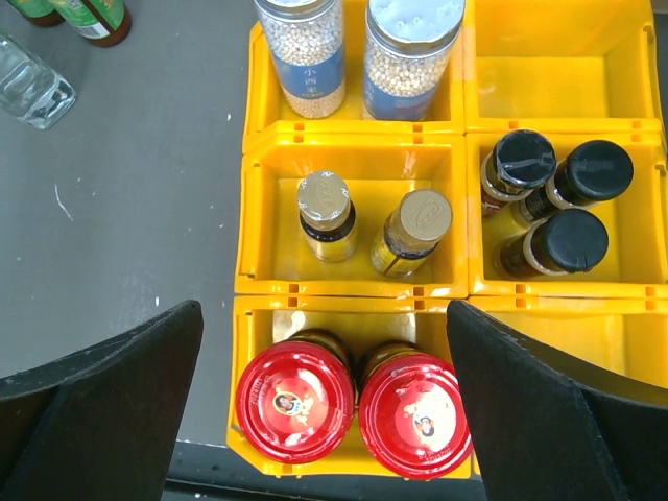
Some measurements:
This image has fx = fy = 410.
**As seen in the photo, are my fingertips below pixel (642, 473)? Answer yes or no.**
no

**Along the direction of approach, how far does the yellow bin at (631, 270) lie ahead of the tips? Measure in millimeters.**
approx. 125 mm

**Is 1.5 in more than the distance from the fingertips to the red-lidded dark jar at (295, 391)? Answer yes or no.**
no

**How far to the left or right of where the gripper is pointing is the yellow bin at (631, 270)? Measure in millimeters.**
253 mm to the right

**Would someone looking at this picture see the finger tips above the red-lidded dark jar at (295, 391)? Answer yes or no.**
yes

